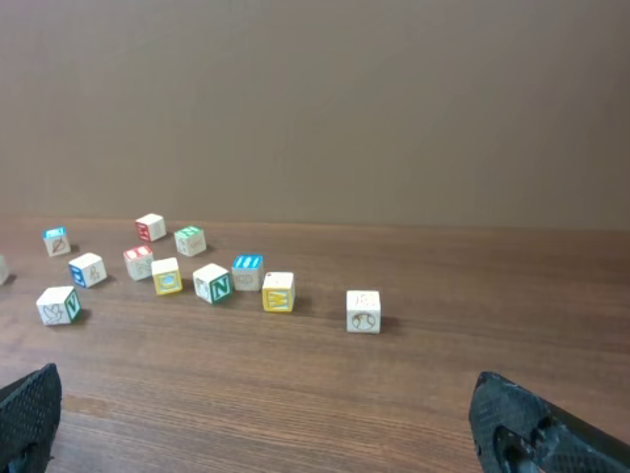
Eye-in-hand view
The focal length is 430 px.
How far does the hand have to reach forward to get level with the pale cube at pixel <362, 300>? 10.5 inches
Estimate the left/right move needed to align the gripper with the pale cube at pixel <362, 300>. 3.5 inches right
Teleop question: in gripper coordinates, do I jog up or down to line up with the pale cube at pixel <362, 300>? down
